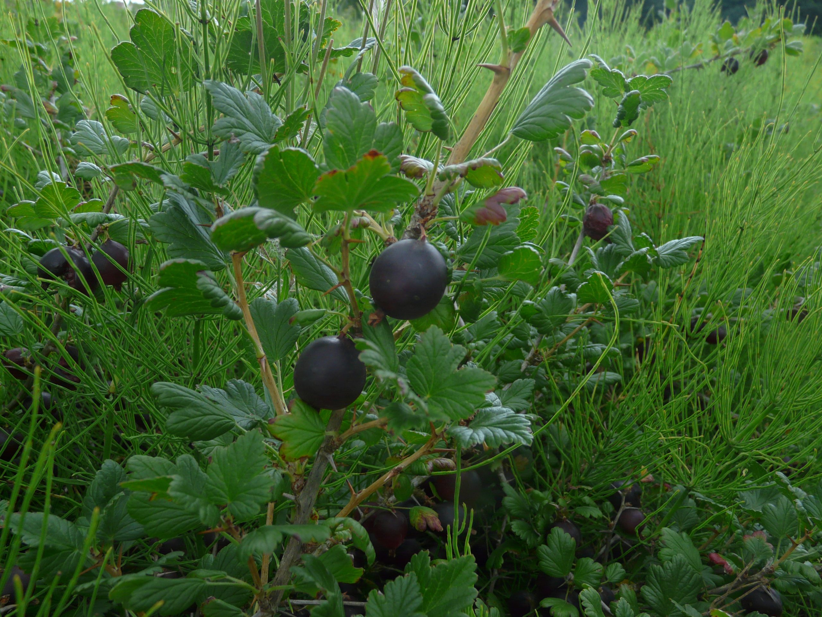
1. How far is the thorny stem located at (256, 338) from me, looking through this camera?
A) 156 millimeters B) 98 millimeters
A) 156 millimeters
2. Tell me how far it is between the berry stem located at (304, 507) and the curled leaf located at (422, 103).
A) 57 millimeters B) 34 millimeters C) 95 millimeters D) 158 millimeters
C) 95 millimeters
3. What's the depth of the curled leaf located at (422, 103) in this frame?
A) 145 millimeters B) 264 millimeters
A) 145 millimeters
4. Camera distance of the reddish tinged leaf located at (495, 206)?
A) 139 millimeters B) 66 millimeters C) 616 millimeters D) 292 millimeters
A) 139 millimeters
